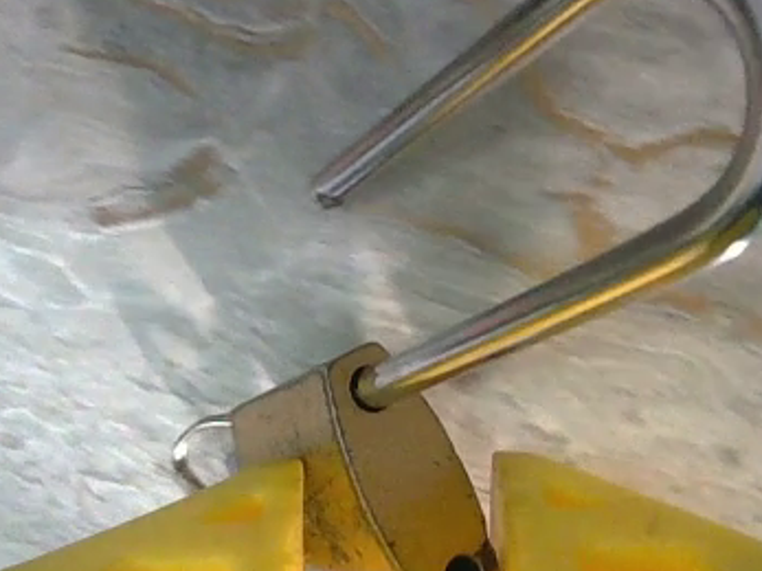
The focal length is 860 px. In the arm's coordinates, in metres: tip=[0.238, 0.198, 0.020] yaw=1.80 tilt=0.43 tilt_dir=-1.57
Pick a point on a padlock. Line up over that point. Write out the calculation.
Padlock: pixel (376, 497)
Going straight down, the gripper lands at: (406, 502)
Offset right in the image ≈ 0.001 m
Offset up in the image ≈ 0.007 m
Image right, in the arm's axes = (cos(yaw), sin(yaw)) = (cos(1.80), sin(1.80)) = (-0.227, 0.974)
Image up, in the arm's axes = (-sin(yaw), cos(yaw)) = (-0.974, -0.227)
Move = offset right × image right + offset up × image up = 0.001 × (-0.227, 0.974) + 0.007 × (-0.974, -0.227) = (-0.007, -0.001) m
Goal = tip + move = (0.238, 0.198) + (-0.007, -0.001) = (0.231, 0.197) m
Distance to move = √((-0.007)² + (-0.001)²) = 0.007 m
Lined up before the move (within 0.02 m)? 0.007 < 0.02, so yes
